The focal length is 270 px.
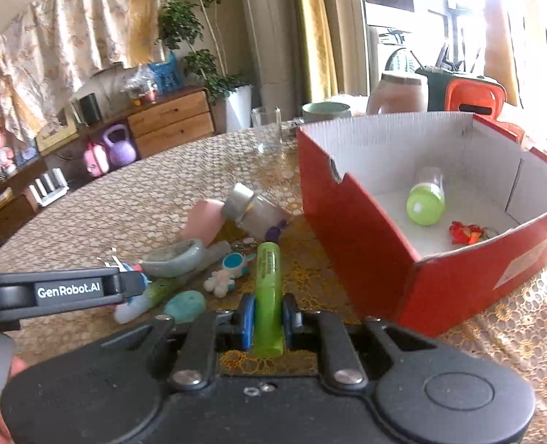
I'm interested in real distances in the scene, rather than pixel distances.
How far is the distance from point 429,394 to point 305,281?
0.20 m

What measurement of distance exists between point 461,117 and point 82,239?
1.940 feet

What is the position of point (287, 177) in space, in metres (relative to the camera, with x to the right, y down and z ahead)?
(0.021, -0.066, 0.405)

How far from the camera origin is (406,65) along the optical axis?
5.287 ft

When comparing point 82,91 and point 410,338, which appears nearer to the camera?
point 410,338

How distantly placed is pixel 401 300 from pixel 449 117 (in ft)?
0.97

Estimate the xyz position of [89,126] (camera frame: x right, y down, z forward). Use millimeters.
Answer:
(-1164, -625, 1378)

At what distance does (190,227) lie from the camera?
0.28 meters

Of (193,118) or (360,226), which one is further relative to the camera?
(193,118)

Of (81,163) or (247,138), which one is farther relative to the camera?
(81,163)

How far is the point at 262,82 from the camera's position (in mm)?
1634

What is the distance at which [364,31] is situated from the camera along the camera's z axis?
1261 mm

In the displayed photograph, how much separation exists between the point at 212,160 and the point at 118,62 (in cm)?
146.5

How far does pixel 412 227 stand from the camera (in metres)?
0.28

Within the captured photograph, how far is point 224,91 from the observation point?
149.5 cm

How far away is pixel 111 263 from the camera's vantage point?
0.30 meters

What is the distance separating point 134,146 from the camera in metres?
1.46

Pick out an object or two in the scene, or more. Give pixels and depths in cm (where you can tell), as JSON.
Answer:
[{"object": "green mug", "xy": [326, 112]}, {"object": "red box", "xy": [352, 227], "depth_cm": 18.6}, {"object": "small red trinket", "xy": [465, 233], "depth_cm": 23.6}, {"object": "blue-white bunny toy", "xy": [234, 266], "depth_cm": 25.1}, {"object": "green highlighter", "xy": [269, 278], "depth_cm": 13.6}, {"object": "orange-and-green caddy", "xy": [472, 96], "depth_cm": 38.3}]
